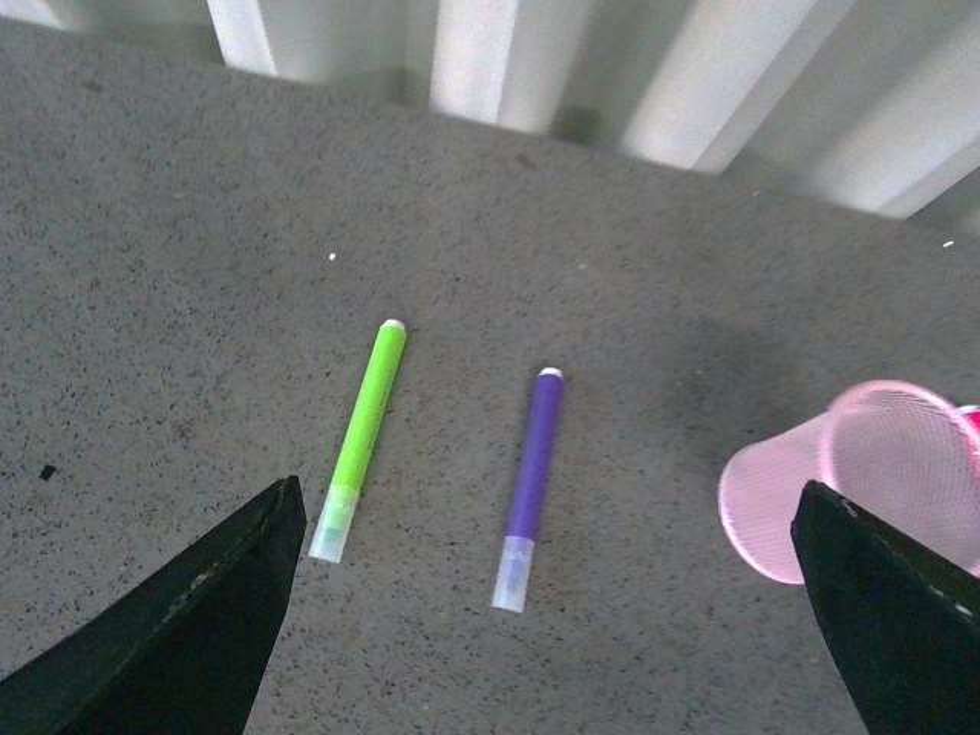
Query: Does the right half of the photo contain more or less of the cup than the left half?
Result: More.
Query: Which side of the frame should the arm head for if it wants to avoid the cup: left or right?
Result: Left.
